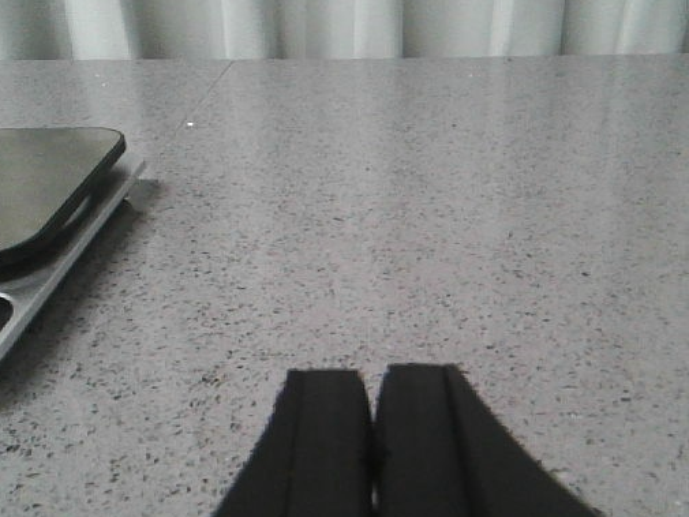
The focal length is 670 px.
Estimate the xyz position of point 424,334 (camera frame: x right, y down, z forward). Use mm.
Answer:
(32, 30, 268)

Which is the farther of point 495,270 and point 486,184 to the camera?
point 486,184

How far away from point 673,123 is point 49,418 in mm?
448

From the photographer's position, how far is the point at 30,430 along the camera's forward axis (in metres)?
0.229

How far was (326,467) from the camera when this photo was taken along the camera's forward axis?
0.082 meters

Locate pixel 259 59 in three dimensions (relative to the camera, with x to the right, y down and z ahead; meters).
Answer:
(-0.086, -0.203, 0.680)

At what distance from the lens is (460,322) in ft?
0.902

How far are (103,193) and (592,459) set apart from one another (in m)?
0.254

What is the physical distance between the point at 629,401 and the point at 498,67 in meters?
0.466

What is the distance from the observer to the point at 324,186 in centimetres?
39.9

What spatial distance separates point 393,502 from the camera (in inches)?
3.10

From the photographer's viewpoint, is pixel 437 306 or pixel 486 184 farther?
pixel 486 184

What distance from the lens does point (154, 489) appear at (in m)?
0.206

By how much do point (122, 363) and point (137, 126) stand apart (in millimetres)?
289

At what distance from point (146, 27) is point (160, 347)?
51.4cm

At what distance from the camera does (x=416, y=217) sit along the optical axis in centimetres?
36.0

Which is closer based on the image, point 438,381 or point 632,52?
point 438,381

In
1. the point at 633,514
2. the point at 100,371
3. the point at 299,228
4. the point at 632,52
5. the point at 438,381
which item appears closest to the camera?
the point at 438,381

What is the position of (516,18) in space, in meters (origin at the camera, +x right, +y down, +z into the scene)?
(0.171, -0.239, 0.660)

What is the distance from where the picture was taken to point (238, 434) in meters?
0.224

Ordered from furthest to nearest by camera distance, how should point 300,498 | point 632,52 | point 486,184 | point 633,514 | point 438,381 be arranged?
point 632,52 → point 486,184 → point 633,514 → point 438,381 → point 300,498

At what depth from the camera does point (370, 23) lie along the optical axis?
0.664m

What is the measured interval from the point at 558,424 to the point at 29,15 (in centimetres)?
67.9
